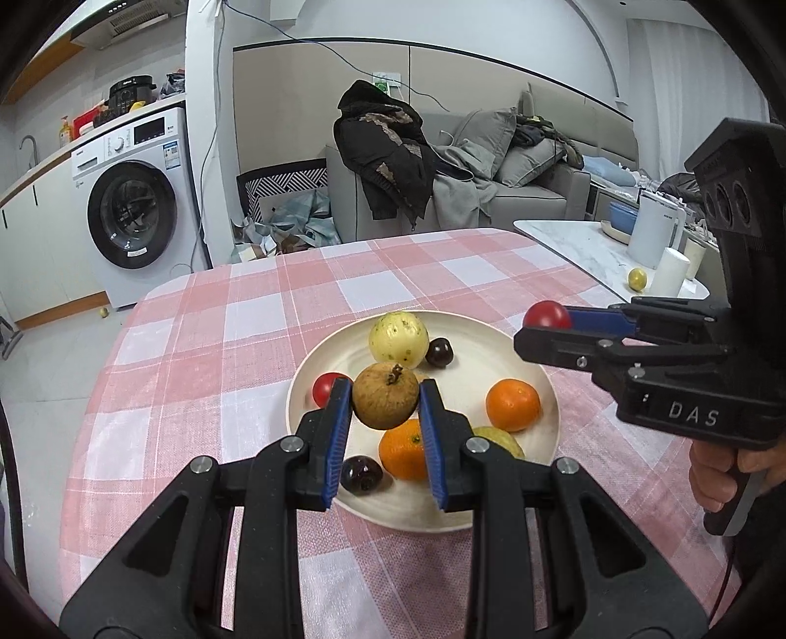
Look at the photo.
> Teleop here, how wide is the brown round fruit at pixel (386, 389) so I can set the jaws?
2.5 cm
> Calculate the distance from the brown round fruit at pixel (386, 389) to the yellow-green fruit at pixel (637, 278).
73.0 cm
> The brown round fruit at pixel (386, 389) or the yellow-green fruit at pixel (637, 278): which one is nearer the camera?
The brown round fruit
> depth from camera for the washing machine at pixel (159, 245)
97.9 cm
